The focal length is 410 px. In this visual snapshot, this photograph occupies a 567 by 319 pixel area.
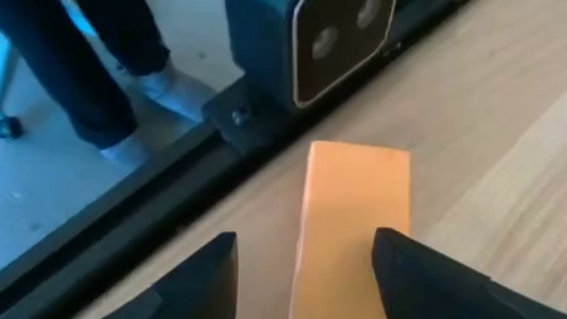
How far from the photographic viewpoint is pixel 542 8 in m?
0.168

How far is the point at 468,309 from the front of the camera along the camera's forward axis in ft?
0.219

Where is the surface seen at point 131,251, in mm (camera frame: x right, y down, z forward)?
(-47, 28, 122)

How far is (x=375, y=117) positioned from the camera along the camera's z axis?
145 mm

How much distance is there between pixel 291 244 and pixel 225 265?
0.044 metres

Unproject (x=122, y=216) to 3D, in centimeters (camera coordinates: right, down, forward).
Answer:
(-5.1, 1.8, 12.5)

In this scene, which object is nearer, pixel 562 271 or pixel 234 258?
pixel 234 258

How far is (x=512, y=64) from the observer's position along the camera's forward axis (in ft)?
0.511

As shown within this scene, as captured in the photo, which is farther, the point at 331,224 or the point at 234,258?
the point at 331,224

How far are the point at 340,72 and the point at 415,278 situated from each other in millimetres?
66

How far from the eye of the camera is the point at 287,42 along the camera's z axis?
10.4cm

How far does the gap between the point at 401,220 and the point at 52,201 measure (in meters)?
0.959

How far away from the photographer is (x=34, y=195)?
2.958ft

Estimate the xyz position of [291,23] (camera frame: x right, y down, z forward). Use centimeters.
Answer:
(0.2, -3.3, 10.0)

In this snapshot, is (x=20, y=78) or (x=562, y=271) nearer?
(x=562, y=271)

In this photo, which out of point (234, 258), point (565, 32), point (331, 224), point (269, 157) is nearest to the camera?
point (234, 258)

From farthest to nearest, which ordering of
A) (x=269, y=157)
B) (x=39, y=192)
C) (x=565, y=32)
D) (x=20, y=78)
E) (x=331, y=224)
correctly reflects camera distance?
(x=20, y=78), (x=39, y=192), (x=565, y=32), (x=269, y=157), (x=331, y=224)

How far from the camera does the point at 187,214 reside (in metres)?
0.129

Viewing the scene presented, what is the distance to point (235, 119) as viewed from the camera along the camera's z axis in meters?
0.133

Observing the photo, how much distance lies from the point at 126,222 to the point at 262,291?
0.047 meters

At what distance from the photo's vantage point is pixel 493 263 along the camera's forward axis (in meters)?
0.122

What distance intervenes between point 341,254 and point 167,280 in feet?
0.171

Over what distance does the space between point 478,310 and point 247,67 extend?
0.087 m
